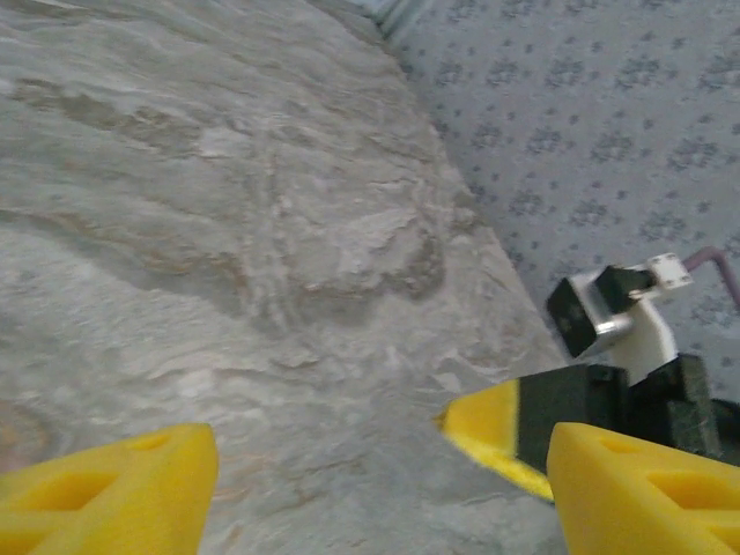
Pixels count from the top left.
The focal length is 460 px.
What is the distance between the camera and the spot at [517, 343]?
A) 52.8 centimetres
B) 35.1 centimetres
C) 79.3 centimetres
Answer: A) 52.8 centimetres
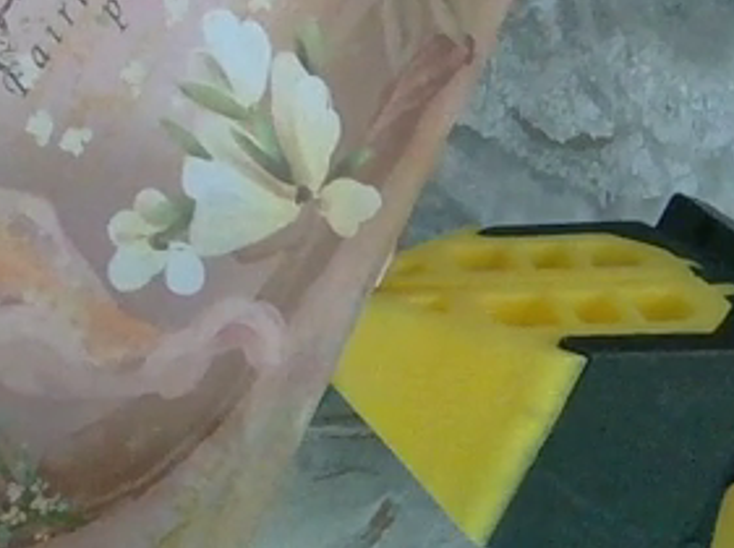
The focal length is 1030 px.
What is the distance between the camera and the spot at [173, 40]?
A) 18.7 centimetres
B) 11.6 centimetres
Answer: B) 11.6 centimetres
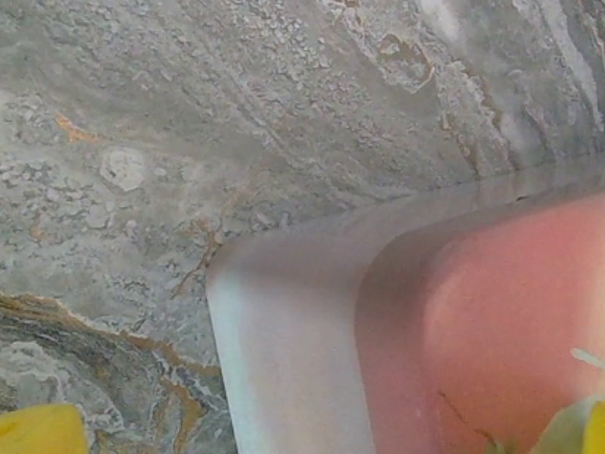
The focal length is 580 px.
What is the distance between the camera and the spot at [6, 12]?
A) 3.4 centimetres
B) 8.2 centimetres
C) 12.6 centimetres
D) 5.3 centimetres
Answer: C) 12.6 centimetres
